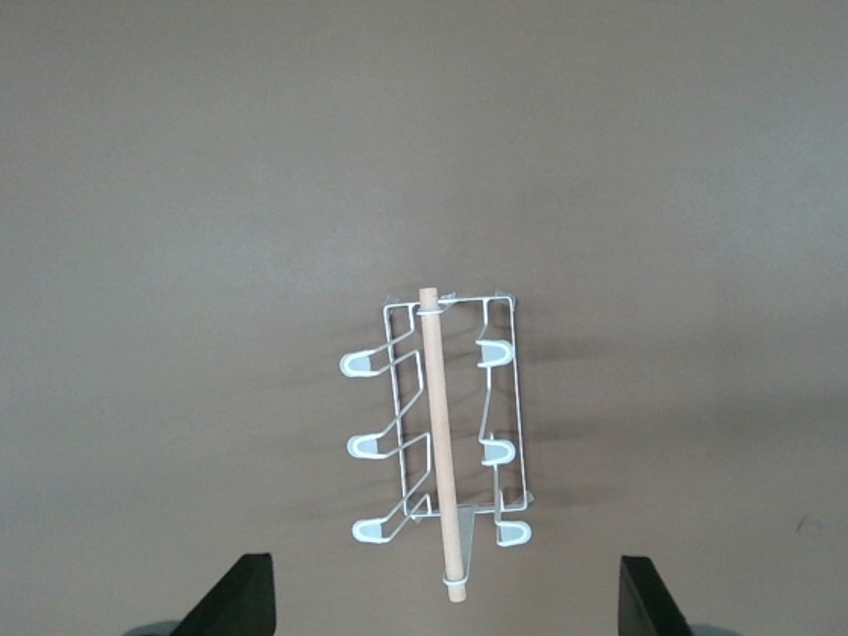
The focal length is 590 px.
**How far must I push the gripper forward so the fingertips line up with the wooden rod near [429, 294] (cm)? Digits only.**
28.0

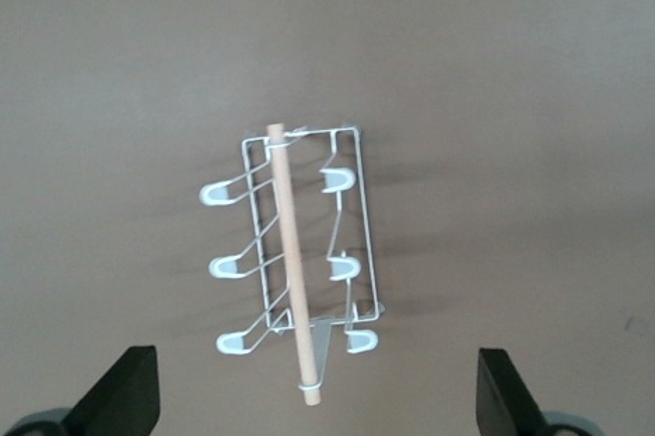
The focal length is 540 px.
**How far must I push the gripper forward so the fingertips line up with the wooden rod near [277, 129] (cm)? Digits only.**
29.6

